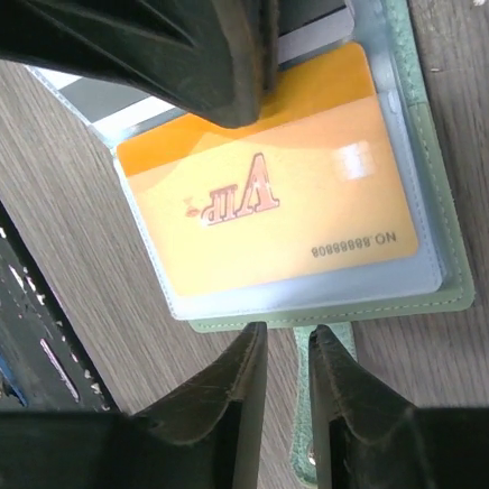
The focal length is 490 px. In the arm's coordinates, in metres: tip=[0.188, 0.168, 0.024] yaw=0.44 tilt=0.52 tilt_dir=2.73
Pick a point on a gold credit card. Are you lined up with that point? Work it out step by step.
Gold credit card: pixel (271, 199)
Where the gripper would land: (293, 322)
Offset right in the picture: about -0.006 m
Offset up in the picture: about 0.041 m
Picture right, in the arm's axes = (cos(yaw), sin(yaw)) = (cos(0.44), sin(0.44)) = (0.905, 0.426)
Picture up, in the arm's axes = (-sin(yaw), cos(yaw)) = (-0.426, 0.905)
Move = offset right * picture right + offset up * picture up = -0.006 * (0.905, 0.426) + 0.041 * (-0.426, 0.905) = (-0.023, 0.035) m
Target = tip + move = (0.188, 0.168) + (-0.023, 0.035) = (0.165, 0.203) m
Distance to move = sqrt((-0.023)^2 + 0.035^2) = 0.042 m
Lined up (within 0.02 m)? 0.042 >= 0.02, so no
